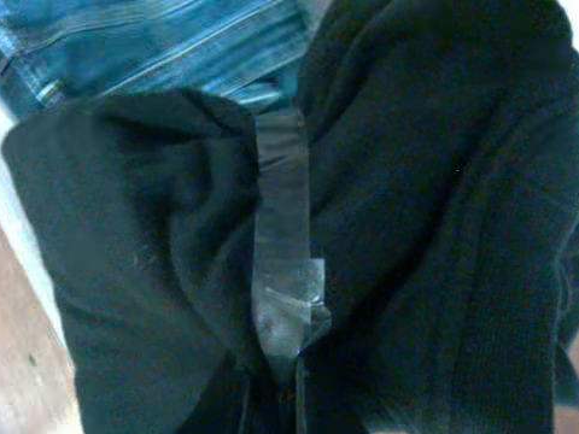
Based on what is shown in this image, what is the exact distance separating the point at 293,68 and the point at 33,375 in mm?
348

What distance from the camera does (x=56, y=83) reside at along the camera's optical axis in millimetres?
234

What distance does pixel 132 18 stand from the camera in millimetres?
253

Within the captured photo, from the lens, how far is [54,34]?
0.234 m

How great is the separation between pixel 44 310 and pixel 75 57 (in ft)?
0.750

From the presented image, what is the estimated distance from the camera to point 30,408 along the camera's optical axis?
0.333 m

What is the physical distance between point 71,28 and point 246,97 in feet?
0.398

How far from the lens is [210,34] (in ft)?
0.872

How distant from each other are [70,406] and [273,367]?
360 millimetres

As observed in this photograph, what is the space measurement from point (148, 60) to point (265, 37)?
8.2 cm

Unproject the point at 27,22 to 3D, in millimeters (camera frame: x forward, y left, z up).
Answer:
(229, 164, 122)

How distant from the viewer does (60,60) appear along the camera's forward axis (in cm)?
23.5

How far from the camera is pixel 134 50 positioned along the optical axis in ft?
0.833

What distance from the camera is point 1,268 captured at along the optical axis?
0.327m

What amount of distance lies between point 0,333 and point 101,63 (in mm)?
261

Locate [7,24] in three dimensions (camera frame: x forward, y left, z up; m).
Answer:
(0.227, 0.175, 0.120)

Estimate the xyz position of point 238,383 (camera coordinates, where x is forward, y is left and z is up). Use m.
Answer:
(0.068, 0.009, -0.029)

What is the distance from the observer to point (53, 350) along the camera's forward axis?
33.7 cm
